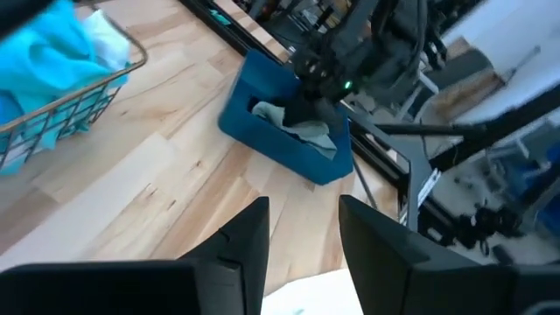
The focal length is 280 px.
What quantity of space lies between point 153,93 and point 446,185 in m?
3.73

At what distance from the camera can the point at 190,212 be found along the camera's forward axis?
0.36 metres

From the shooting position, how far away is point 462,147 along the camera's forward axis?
0.62 m

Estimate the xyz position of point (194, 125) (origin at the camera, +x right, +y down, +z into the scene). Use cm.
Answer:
(-13.7, -5.6, 44.6)

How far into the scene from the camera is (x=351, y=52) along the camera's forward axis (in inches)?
18.18

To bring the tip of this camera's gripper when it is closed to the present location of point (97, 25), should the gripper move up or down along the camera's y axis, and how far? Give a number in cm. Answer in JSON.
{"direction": "up", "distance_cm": 14.8}

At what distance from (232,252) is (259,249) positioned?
0.055ft

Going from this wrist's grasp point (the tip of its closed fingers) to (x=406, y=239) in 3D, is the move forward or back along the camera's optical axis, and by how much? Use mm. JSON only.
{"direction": "back", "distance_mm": 40}

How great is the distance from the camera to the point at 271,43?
0.74 m

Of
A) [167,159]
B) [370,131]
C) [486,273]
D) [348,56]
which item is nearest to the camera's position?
[486,273]

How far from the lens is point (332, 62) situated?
18.43 inches

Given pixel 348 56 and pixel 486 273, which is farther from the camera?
pixel 348 56

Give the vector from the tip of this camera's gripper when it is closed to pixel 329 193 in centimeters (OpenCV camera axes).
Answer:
(8.3, 4.5, 44.6)

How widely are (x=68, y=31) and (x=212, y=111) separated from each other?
253mm

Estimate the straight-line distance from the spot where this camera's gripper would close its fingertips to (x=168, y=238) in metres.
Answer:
0.27

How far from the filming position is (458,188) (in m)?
3.53

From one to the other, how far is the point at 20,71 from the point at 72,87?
32 millimetres

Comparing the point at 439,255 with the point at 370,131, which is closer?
the point at 439,255

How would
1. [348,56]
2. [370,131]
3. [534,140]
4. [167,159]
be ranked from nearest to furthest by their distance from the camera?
1. [167,159]
2. [348,56]
3. [370,131]
4. [534,140]

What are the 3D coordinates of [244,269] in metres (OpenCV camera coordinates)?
(-0.008, 0.024, 0.062)

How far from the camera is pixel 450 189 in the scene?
338.9 cm

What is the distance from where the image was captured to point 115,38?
275 mm

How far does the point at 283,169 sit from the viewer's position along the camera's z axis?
1.691ft

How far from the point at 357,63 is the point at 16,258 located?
0.48 metres

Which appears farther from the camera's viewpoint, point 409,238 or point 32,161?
point 32,161

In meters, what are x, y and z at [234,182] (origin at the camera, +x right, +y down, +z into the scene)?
(-0.073, 0.033, 0.430)

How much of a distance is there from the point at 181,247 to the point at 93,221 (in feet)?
0.31
